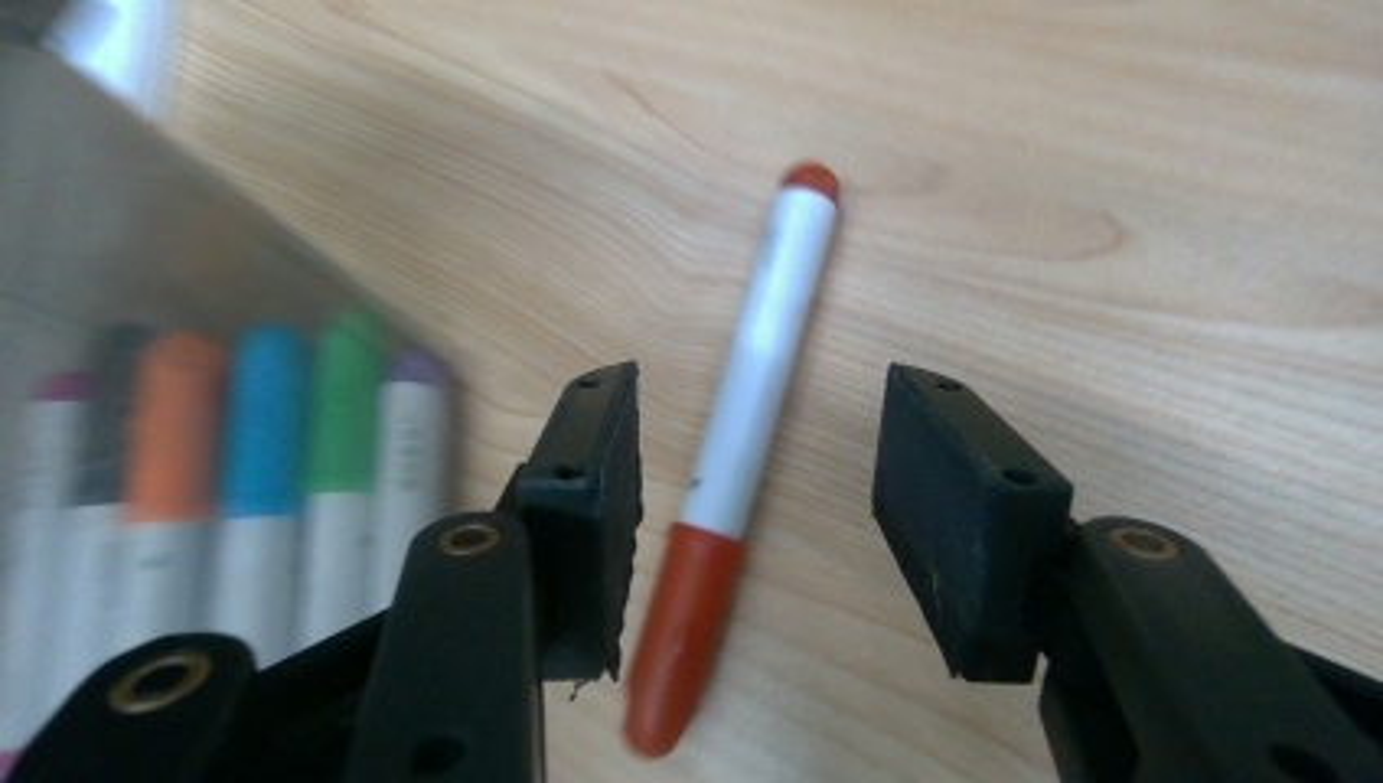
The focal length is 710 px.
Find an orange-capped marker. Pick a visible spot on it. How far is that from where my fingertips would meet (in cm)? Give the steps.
Where the fingertips would meet: pixel (746, 432), depth ≈ 11.2 cm
Orange-capped marker: pixel (174, 415), depth ≈ 17.1 cm
Forward = object depth - fingertip depth = 17.1 - 11.2 = 5.9 cm
Right of the fingertips ≈ -13.4 cm
Down from the fingertips ≈ 0.0 cm
Straight-line distance = √(forward² + right² + down²) = √(5.9² + (-13.4)² + 0.0²) = 14.6 cm
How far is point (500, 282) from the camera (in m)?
0.196
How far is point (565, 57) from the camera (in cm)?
21.1
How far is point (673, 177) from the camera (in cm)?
19.1
